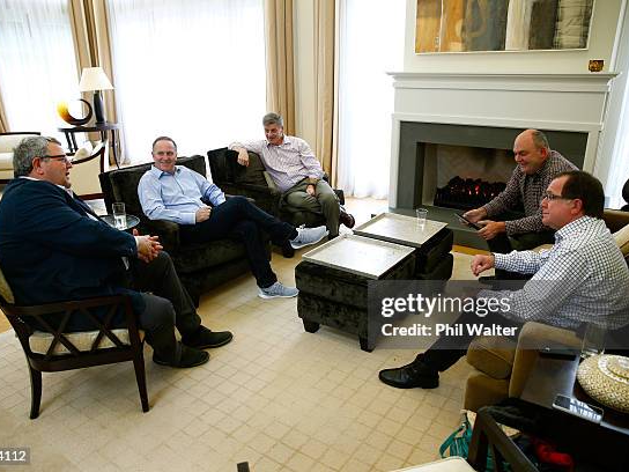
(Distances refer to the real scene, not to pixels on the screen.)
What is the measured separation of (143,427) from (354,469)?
882mm

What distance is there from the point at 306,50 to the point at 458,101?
1.96 metres

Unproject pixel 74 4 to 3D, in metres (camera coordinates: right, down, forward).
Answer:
(-3.26, -3.15, 6.25)

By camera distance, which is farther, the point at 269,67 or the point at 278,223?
the point at 269,67

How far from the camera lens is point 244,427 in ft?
6.29

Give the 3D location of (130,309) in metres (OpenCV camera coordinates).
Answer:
(-0.74, 0.29, 1.85)

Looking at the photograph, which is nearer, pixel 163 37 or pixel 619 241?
pixel 619 241

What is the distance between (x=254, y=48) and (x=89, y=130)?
2.26 metres

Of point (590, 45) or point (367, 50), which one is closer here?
point (590, 45)

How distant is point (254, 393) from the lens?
212 centimetres

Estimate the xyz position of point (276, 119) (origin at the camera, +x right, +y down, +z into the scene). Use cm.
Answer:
(-31, -94, 375)

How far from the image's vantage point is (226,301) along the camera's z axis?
299cm

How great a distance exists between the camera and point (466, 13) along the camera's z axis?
141 inches

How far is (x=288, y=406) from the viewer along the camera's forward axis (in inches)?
80.3

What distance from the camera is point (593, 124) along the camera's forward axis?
3264mm

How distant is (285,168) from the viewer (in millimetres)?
3884

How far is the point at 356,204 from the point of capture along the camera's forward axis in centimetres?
500

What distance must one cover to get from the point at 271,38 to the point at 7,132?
392 cm

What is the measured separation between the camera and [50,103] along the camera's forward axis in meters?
6.71

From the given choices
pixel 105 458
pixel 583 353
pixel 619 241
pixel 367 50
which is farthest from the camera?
pixel 367 50

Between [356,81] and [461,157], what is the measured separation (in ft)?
4.42

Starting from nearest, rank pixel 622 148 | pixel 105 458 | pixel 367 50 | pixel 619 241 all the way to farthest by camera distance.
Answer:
pixel 105 458
pixel 619 241
pixel 622 148
pixel 367 50

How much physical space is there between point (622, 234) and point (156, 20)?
5.89 m
